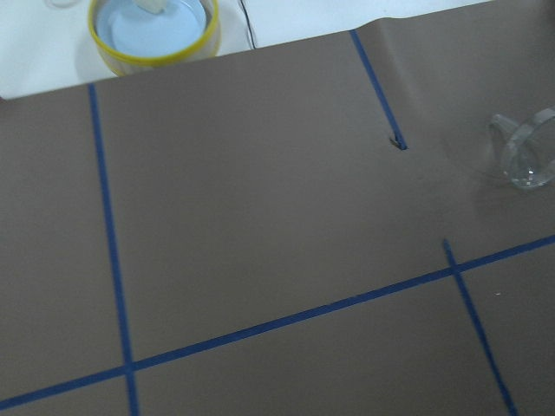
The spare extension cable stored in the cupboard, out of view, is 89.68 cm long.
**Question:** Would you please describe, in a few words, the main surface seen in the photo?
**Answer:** A flat, dull grey surface

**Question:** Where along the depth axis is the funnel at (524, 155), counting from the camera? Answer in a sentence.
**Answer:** The estimated depth of the funnel at (524, 155) from the camera is 566 mm.

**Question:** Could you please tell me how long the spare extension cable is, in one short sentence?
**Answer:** The spare extension cable is 89.68 cm long.

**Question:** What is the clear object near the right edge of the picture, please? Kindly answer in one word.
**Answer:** Funnel

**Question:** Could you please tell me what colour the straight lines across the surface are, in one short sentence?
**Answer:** The lines are blue.

